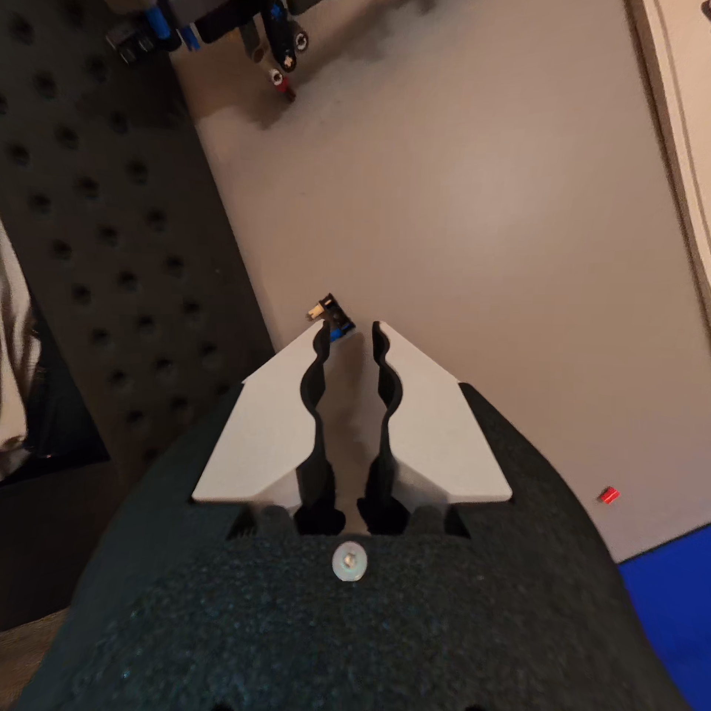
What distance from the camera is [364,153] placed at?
15.6 centimetres

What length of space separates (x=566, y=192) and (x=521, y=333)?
0.256ft

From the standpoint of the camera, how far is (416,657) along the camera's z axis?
4.0cm

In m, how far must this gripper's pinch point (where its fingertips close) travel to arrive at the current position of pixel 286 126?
0.11

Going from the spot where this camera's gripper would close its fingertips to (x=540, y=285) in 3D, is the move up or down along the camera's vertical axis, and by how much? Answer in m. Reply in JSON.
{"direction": "up", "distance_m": 0.024}

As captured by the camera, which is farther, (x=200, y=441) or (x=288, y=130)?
(x=288, y=130)

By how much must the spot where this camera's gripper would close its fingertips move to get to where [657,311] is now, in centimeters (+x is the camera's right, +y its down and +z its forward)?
(17.4, -1.0, 1.9)

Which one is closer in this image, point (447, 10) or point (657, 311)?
point (447, 10)

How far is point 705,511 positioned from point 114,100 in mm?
397

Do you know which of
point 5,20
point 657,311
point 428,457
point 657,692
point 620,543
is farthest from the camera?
point 620,543

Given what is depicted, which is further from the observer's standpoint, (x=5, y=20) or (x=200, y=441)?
(x=5, y=20)

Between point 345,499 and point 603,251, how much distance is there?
20.6 cm

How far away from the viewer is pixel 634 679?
41mm

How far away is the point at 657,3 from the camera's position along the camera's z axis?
0.474 ft

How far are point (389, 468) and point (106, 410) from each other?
0.519 ft

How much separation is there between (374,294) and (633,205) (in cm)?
14.9

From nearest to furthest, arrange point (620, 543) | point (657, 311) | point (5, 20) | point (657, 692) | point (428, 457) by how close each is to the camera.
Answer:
point (657, 692) < point (428, 457) < point (5, 20) < point (657, 311) < point (620, 543)

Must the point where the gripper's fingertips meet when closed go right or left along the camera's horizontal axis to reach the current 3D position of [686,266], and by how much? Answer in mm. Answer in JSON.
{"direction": "right", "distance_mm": 186}

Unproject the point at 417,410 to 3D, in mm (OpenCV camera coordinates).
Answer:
(18, 15, 85)

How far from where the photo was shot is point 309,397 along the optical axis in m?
0.10

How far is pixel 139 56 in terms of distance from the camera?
4.30 inches

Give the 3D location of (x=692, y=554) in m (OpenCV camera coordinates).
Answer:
(0.203, 0.120, 0.179)

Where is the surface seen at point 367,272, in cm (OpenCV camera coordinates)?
(0.7, -4.6, 16.5)

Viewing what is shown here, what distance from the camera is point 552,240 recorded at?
0.16m

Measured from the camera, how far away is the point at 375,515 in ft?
0.61

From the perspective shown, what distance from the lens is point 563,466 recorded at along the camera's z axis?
0.604ft
